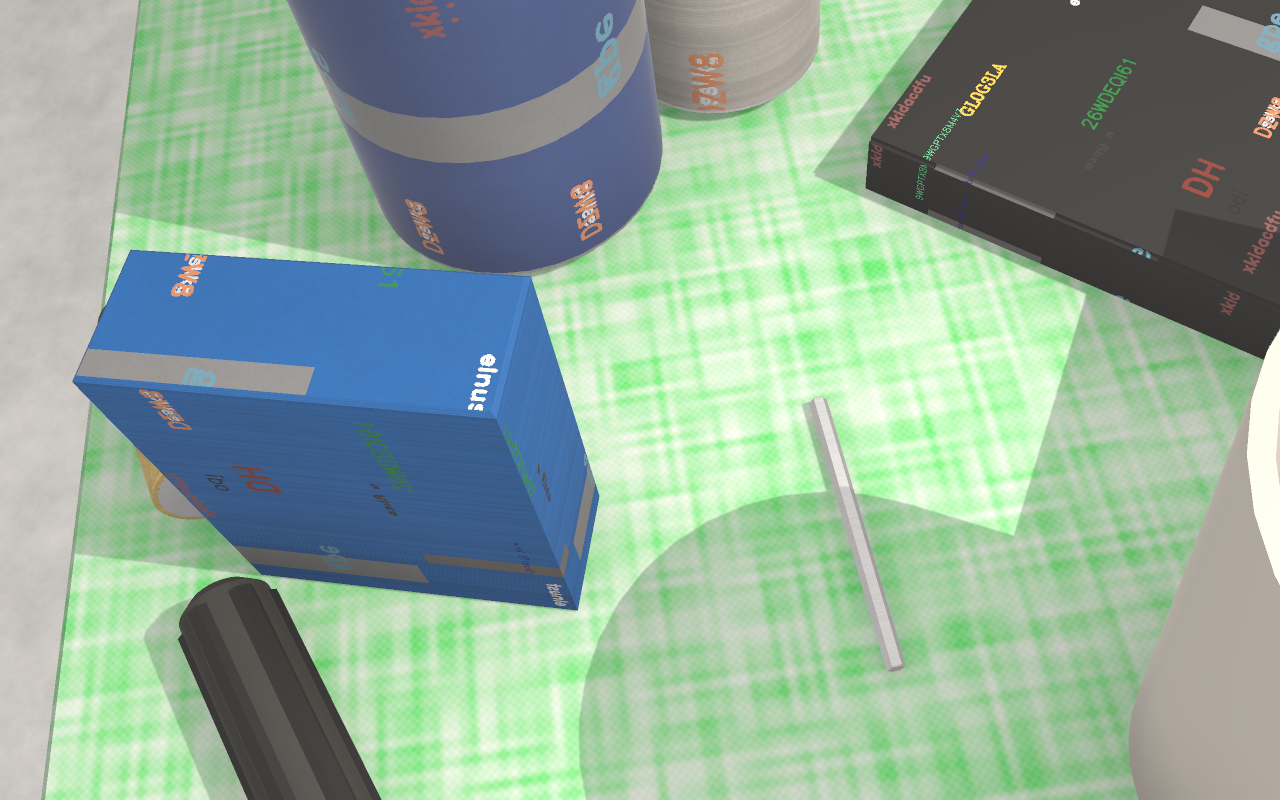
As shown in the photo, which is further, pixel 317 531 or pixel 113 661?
pixel 113 661

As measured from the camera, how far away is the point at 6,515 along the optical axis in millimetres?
1180

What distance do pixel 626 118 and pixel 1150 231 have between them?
11.7cm

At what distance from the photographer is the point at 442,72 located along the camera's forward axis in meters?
0.238

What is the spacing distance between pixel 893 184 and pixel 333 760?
0.590ft

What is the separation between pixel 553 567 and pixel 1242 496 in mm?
129

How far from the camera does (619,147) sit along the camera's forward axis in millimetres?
278

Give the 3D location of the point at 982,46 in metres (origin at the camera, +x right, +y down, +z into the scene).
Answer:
(0.083, -0.086, 0.298)

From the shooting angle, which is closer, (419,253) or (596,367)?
(596,367)

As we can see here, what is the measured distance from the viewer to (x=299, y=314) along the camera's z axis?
0.197 m

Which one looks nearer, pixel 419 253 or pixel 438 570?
pixel 438 570

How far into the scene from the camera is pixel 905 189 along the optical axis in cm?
29.3

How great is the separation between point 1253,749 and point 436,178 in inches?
7.44

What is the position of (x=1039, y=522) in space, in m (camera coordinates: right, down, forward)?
(0.082, 0.025, 0.254)

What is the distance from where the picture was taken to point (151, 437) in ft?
0.691

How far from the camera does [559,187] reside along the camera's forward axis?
0.273 meters

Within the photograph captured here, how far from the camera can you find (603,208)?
11.32 inches
